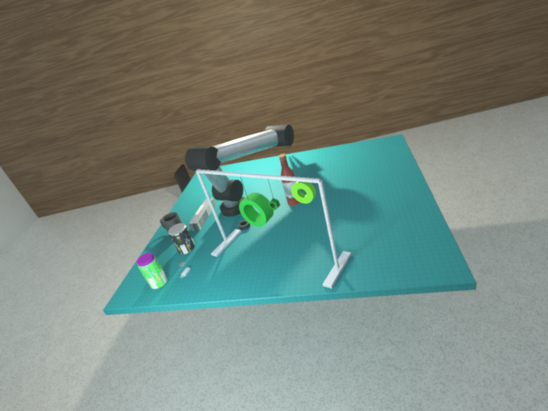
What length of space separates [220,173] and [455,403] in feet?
4.29

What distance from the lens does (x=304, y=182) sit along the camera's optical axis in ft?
3.17

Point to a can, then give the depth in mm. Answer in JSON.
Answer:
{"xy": [181, 238], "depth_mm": 1339}

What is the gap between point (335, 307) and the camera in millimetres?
1909

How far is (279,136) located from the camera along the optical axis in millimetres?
1524

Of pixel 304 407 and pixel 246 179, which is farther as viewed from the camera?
pixel 246 179

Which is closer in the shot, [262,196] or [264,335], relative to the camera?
[262,196]

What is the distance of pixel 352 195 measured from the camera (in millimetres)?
1439

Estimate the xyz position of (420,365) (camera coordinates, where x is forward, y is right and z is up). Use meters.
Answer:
(1.526, 0.663, -0.722)

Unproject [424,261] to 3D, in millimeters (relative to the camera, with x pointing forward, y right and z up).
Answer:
(1035, 460, -171)

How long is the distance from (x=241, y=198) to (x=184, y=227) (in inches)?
13.37

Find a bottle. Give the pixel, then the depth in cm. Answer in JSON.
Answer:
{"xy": [285, 183], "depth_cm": 143.1}

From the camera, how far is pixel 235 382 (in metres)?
1.68

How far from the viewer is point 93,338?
7.140ft

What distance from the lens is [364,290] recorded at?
3.276 feet

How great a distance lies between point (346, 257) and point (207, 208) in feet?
2.44

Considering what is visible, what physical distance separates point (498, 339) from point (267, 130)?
4.659 ft

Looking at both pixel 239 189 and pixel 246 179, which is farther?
pixel 246 179

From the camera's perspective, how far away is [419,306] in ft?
5.85
